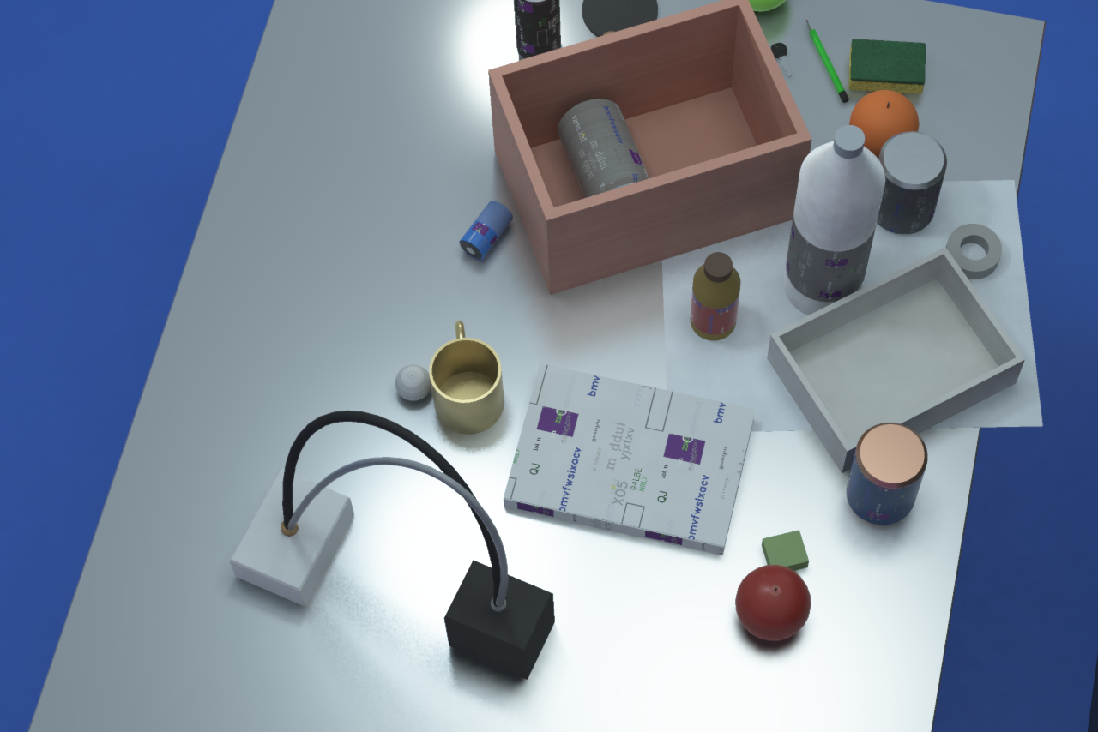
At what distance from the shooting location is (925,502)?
2426 mm

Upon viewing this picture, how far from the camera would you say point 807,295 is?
2487 mm

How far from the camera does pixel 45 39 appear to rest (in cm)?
358.9

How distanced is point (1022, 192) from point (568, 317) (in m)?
1.154

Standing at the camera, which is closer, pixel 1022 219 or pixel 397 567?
pixel 397 567

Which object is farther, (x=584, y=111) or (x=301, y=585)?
(x=584, y=111)

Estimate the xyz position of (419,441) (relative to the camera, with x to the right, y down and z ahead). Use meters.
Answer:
(-0.125, 0.073, 2.177)

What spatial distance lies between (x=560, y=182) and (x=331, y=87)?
0.987 feet

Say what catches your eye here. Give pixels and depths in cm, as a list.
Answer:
- bin [895,355]: 249.9 cm
- jar [600,147]: 251.6 cm

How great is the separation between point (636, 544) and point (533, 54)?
2.027ft

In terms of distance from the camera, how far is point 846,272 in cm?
243.0

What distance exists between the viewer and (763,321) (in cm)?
252.4

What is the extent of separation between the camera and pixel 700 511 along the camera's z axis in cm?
240.0

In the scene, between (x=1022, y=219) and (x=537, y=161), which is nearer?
(x=537, y=161)

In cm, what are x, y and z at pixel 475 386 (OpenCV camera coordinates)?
(-8.1, 2.2, 249.3)

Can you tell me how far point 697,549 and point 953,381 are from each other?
1.132 ft

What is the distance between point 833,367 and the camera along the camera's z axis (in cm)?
249.4

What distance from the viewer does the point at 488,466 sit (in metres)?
2.455
